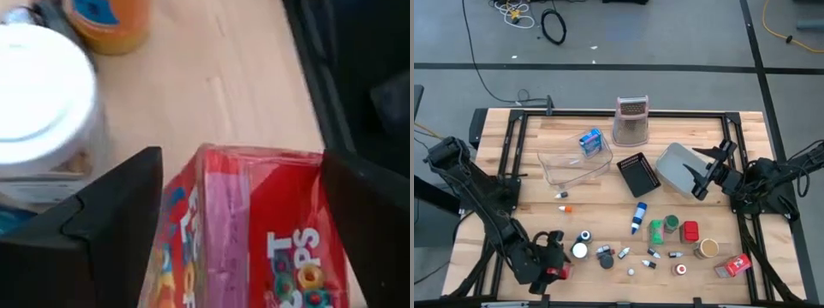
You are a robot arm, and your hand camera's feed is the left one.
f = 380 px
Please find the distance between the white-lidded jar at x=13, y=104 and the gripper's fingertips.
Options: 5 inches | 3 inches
3 inches
